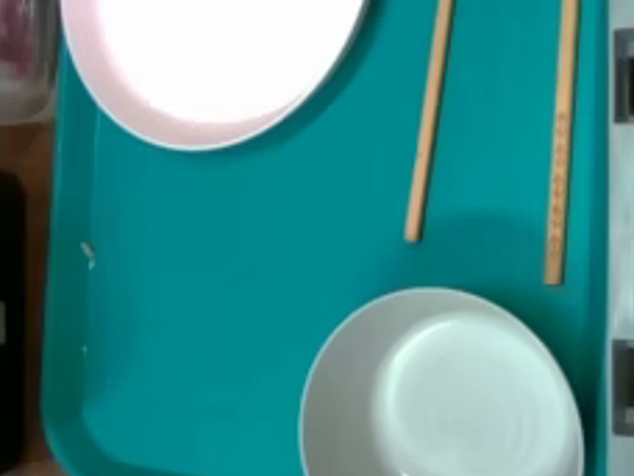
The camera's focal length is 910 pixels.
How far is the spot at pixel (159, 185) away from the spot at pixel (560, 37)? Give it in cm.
22.2
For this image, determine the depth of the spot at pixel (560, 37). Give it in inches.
14.5
